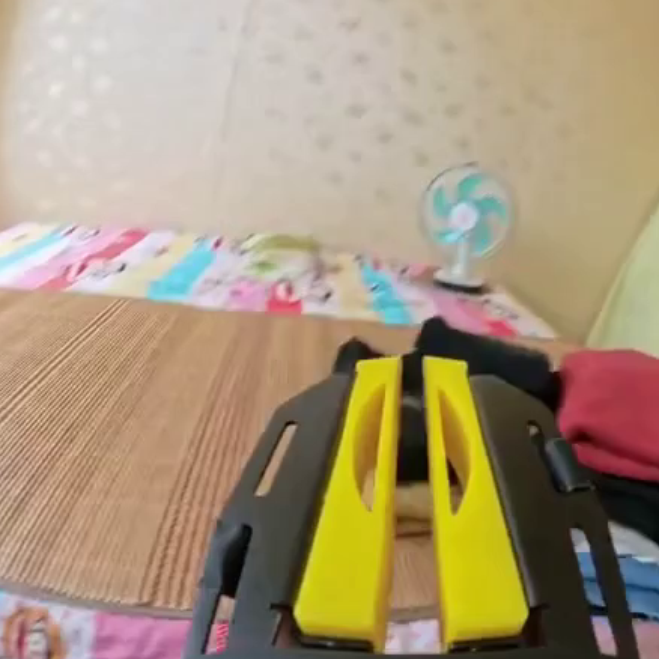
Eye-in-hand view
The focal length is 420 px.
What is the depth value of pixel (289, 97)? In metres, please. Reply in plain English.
Along the camera's viewing axis, pixel (289, 97) is 1.37 meters out.

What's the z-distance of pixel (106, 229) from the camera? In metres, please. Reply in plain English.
Pixel (106, 229) appears at a camera distance of 1.53 meters.

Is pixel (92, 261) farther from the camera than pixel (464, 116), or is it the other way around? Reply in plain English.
Of pixel (92, 261) and pixel (464, 116), the one farther from the camera is pixel (464, 116).

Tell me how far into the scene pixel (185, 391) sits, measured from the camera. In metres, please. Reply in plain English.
Pixel (185, 391) is at a depth of 0.60 meters.

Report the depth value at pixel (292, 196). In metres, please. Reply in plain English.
The z-distance from the camera to pixel (292, 196) is 1.48 meters.

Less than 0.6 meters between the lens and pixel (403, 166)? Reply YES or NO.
NO

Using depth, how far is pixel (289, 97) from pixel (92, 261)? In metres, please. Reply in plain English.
The Euclidean distance from pixel (289, 97) to pixel (92, 261) measures 0.83 meters.

